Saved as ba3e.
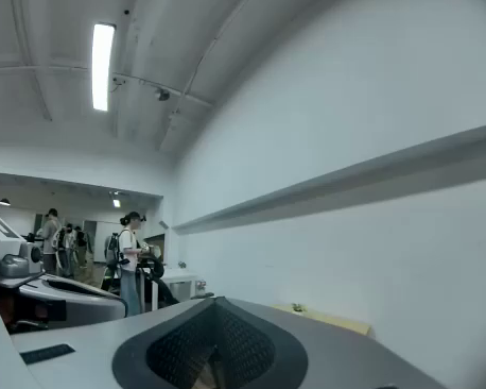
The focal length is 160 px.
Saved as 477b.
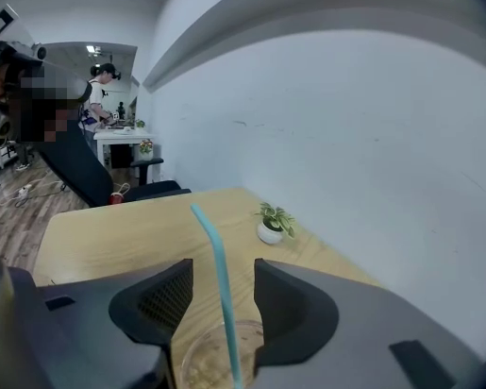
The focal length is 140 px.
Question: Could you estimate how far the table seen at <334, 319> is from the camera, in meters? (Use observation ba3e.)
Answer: I'd say 0.66m.

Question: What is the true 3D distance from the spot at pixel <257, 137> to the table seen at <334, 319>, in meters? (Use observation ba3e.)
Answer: 1.35m

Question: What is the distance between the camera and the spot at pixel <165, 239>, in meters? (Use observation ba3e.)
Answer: Maybe 2.86m.

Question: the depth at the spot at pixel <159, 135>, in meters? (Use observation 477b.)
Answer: Maybe 1.38m.

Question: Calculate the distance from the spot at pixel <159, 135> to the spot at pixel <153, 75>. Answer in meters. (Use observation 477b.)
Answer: Just about 0.77m.

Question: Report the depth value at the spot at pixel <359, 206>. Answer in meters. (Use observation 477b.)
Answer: 0.31m.

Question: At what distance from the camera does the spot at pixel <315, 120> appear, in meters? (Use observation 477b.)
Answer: It's about 0.35m away.

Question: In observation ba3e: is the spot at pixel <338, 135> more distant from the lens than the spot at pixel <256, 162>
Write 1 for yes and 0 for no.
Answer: 0

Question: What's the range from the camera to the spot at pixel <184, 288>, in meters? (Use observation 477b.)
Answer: 0.09m, roughly.

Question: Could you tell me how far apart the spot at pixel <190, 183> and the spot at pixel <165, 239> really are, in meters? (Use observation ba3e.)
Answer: The distance is about 1.39m.

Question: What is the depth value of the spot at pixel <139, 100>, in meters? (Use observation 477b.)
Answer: The spot at pixel <139, 100> sits about 1.67m away.

